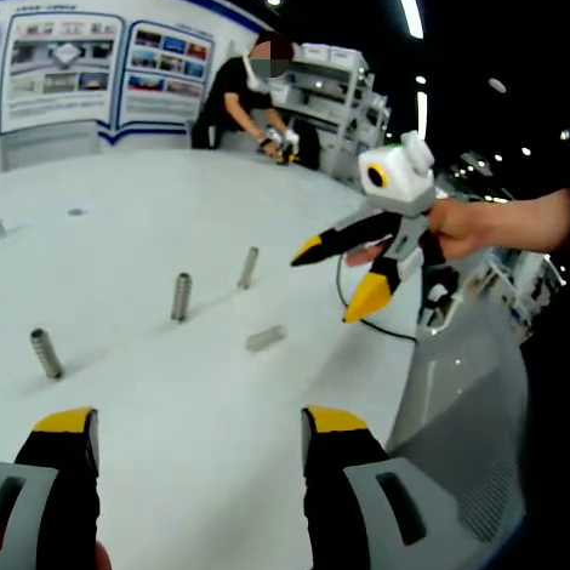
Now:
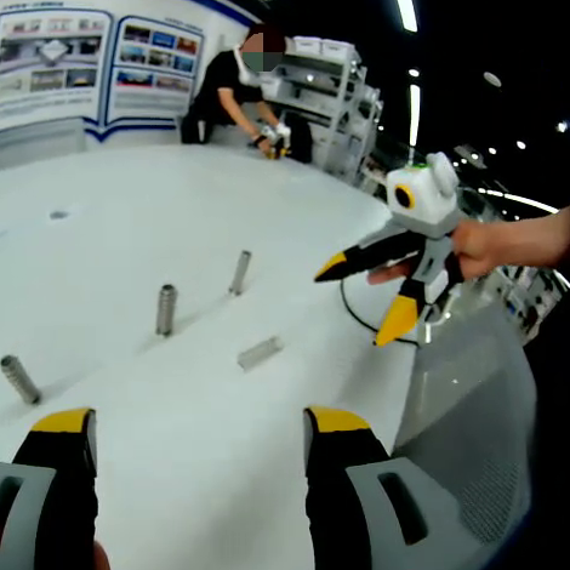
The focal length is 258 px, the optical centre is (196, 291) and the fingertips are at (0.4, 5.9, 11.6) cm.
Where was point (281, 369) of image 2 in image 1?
[285, 356]
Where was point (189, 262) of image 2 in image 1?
[199, 257]
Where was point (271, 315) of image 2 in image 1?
[276, 308]
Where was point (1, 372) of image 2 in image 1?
[30, 344]
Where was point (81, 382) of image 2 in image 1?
[102, 360]
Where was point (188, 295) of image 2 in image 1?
[200, 285]
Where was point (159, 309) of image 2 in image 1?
[175, 296]
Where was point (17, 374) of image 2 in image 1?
[45, 347]
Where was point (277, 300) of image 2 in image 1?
[281, 294]
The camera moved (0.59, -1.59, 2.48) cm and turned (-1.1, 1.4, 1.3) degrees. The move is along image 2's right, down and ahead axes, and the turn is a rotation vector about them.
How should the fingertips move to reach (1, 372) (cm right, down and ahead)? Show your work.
Match in image 1: (30, 344)
Lens distortion: too large to triangulate
Depth ≈ 18.0 cm
Right of the camera ≈ -18.0 cm
Down from the camera ≈ 7.6 cm
From the fingertips = (right, down, depth) - fingertips = (-18.0, 7.6, 18.0) - (0.4, 5.9, 11.6) = (-18.4, 1.7, 6.4) cm
Between the fingers? no
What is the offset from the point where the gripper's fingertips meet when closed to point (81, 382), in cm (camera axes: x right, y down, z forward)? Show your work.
Match in image 1: (102, 360)
Lens distortion: too large to triangulate
Depth ≈ 19.5 cm
Right of the camera ≈ -9.8 cm
Down from the camera ≈ 7.8 cm
From the fingertips = (right, down, depth) - fingertips = (-9.8, 7.8, 19.5) - (0.4, 5.9, 11.6) = (-10.2, 1.9, 7.9) cm
Between the fingers? no
